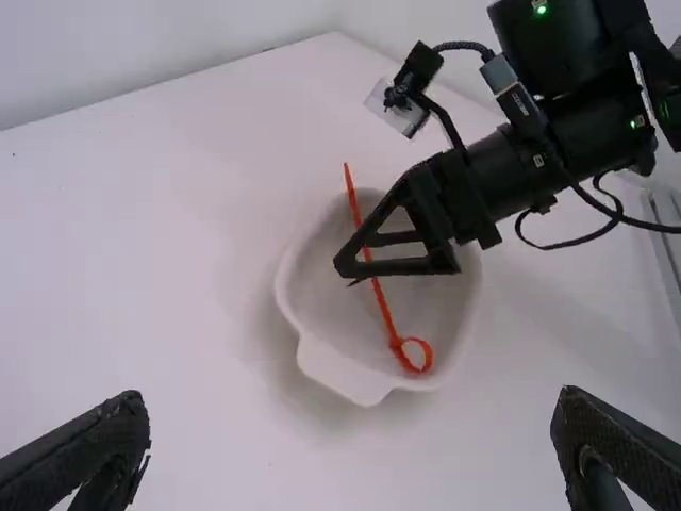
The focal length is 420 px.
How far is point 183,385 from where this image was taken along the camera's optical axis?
0.251 metres

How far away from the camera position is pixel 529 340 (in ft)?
1.250

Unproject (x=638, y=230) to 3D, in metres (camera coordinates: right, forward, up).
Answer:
(0.449, 0.638, 0.045)

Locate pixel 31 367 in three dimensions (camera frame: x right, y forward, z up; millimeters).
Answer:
(-178, 230, -61)

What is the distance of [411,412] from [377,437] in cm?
3.4

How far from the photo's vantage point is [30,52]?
1.184 feet

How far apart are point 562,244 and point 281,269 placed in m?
0.389

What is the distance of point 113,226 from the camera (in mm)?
318

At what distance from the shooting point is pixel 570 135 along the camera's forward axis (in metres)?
0.239

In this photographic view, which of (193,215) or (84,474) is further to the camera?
(193,215)

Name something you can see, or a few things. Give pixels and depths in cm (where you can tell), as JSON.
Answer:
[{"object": "red cable tie", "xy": [382, 303]}, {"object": "white bowl", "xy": [320, 363], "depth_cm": 24.5}]

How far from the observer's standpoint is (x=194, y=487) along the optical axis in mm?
216

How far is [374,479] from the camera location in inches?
9.80

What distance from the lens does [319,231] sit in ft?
1.131

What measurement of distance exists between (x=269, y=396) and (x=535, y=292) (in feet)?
1.003

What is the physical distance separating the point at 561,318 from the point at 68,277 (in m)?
0.430

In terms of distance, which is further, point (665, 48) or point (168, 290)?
point (168, 290)

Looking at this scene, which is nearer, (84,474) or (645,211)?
(84,474)
